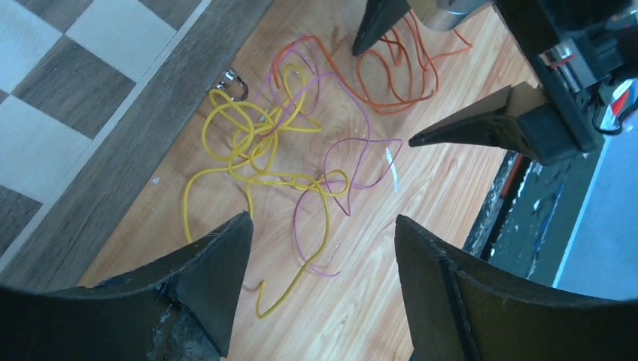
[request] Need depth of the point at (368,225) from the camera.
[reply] Around 23.9 cm
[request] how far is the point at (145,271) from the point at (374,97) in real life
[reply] Around 19.5 cm
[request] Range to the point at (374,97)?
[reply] Around 23.8 cm
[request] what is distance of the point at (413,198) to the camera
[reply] Around 26.1 cm
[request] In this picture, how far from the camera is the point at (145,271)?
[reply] Around 8.2 cm
